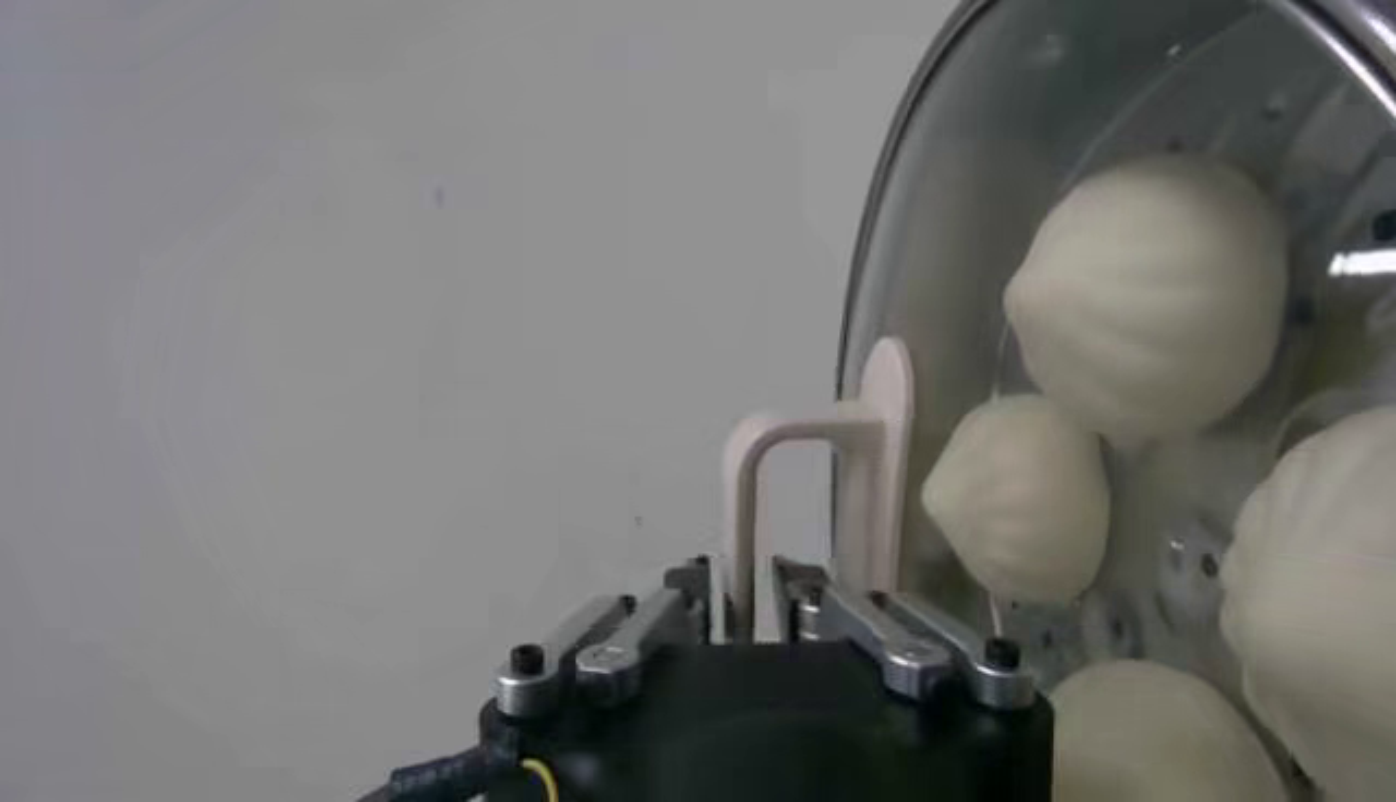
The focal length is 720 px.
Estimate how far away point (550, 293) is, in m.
0.495
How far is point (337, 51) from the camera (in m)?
0.473
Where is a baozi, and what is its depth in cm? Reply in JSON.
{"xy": [1015, 493], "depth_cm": 24.4}
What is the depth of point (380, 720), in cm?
53.2
